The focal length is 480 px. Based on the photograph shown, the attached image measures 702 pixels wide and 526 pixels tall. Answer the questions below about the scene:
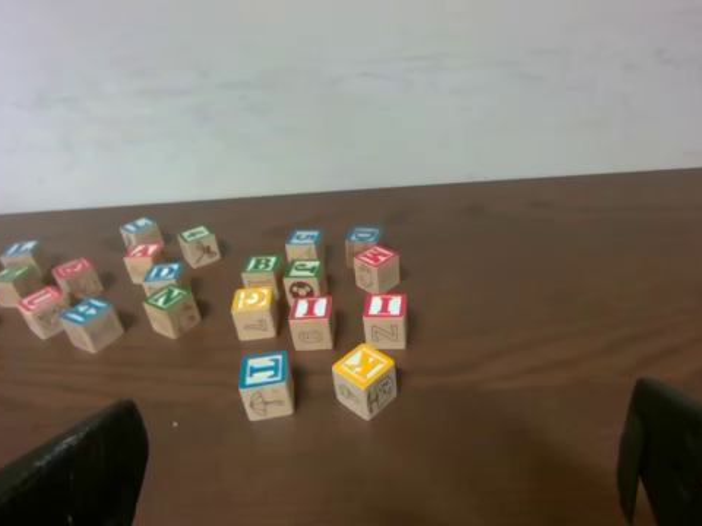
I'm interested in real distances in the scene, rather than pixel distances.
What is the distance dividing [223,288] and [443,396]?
0.240 meters

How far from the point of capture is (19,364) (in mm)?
391

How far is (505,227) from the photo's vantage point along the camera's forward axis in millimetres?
501

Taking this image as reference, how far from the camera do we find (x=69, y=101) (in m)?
0.589

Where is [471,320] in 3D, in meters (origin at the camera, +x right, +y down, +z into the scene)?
(0.097, 0.046, 0.377)

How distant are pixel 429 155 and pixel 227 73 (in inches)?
10.30

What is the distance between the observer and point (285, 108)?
0.579 m

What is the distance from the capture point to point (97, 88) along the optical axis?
22.78 inches

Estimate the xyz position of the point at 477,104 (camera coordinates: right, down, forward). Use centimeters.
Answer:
(15.4, -19.2, 56.4)

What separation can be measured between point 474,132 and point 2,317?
53.8cm

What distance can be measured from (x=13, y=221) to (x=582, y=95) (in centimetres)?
74.6

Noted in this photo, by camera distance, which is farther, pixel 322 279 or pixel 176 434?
pixel 322 279

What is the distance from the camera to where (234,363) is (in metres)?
0.365

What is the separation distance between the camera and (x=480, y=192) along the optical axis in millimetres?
584

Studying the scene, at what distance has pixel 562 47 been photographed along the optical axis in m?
0.527

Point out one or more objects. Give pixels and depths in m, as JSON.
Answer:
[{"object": "blue block", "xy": [265, 383], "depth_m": 0.301}, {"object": "yellow block", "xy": [364, 382], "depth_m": 0.292}]

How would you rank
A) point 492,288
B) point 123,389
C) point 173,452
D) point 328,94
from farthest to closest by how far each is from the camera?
point 328,94
point 492,288
point 123,389
point 173,452

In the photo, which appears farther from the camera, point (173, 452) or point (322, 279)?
point (322, 279)
